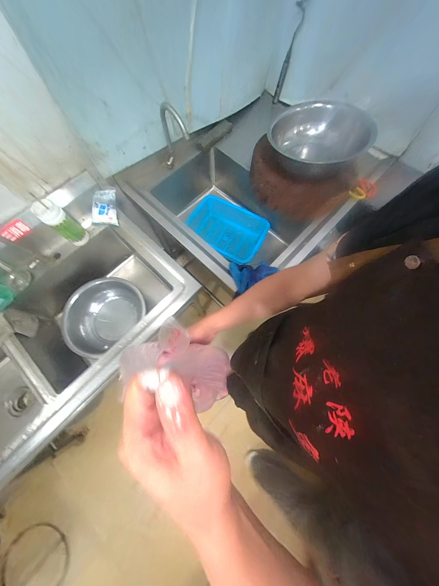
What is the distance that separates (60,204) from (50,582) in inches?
80.99

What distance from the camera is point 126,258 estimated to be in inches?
39.69

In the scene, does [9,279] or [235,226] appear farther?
[235,226]

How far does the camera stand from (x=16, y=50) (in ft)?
1.407

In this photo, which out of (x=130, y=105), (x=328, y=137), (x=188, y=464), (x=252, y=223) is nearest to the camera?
(x=188, y=464)

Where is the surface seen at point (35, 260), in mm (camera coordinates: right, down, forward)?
(-680, -121, 687)

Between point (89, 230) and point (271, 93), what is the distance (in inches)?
40.58

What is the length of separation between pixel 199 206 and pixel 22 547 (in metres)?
2.207

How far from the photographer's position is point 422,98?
71.1cm

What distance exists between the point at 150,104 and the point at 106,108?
0.553 ft

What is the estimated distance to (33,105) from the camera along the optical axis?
0.504 m

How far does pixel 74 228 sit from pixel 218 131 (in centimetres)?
82.3

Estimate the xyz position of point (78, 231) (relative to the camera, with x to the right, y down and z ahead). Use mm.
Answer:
(-527, -227, 692)

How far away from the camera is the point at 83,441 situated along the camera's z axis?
126.2cm

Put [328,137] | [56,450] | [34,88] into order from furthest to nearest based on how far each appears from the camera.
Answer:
[56,450]
[328,137]
[34,88]

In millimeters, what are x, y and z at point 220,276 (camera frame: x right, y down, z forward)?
(4, -62, 694)

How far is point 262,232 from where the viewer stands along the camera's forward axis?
3.287ft

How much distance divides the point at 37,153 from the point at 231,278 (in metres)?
0.713

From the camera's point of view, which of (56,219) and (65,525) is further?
(65,525)

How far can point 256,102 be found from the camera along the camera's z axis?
894 millimetres

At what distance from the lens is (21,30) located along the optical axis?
41.4 cm

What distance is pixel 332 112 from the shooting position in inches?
30.09

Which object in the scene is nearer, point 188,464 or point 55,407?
point 188,464
